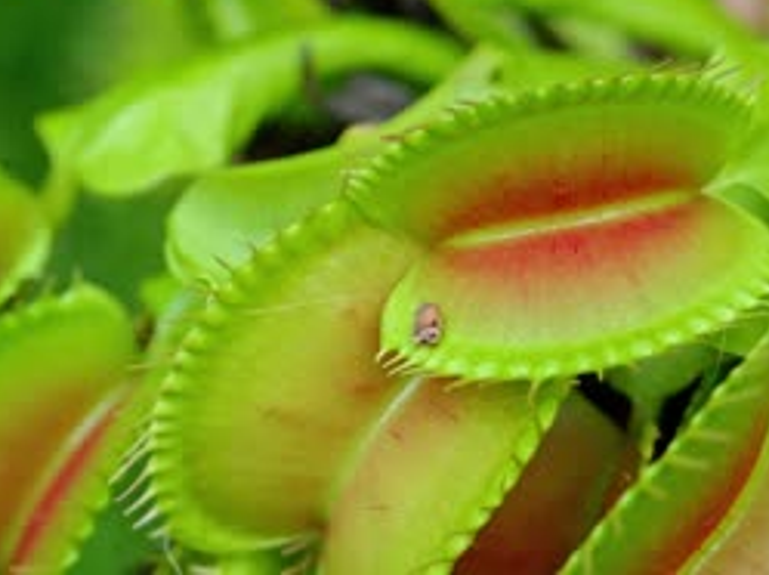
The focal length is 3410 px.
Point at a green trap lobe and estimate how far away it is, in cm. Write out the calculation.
Location: (554, 156)
Endpoints: (359, 193), (742, 112)
Size in pixels = sqrt((742 - 359)^2 + (193 - 112)^2) = 391 px
Physical size: about 2.1 cm
Depth = focal length * physical size / size in pixels = 3410 * 2.1 / 391 = 18.3 cm
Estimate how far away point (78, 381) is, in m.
0.199
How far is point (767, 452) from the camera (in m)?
0.182
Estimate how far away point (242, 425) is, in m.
0.184
